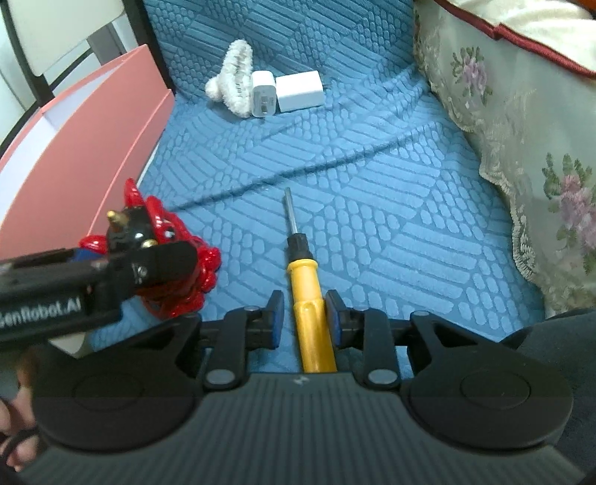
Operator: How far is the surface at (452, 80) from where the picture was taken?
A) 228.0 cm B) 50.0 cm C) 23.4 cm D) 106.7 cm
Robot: C
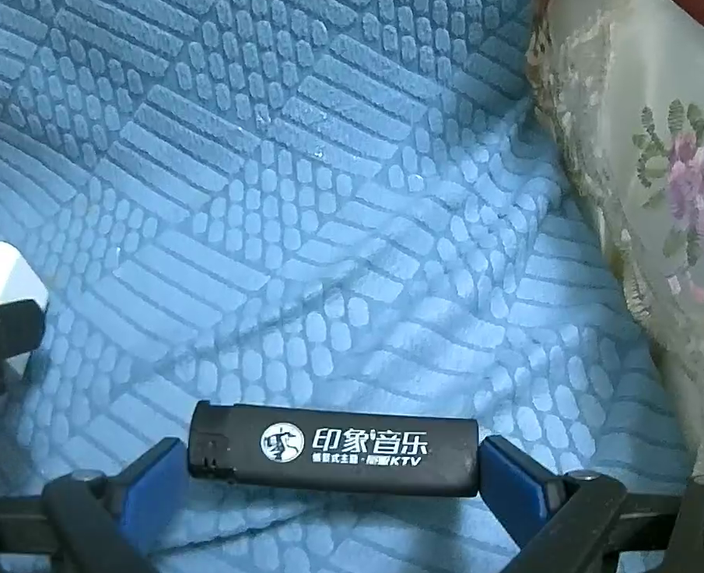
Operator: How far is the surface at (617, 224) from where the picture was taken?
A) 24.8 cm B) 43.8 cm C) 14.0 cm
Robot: A
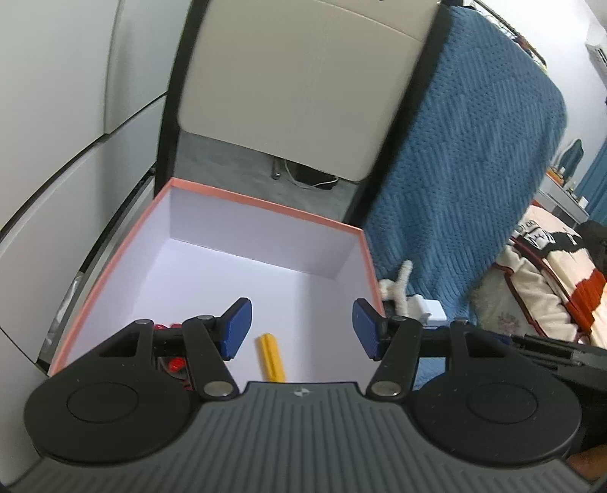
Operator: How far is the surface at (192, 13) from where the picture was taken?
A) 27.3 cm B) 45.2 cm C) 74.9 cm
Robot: A
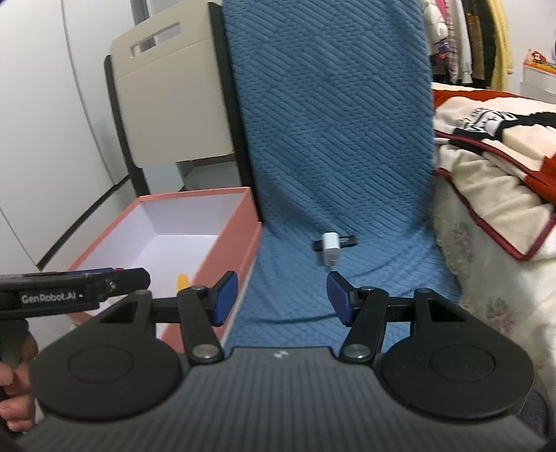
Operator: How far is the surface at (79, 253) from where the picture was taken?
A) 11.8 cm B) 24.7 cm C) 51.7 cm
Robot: C
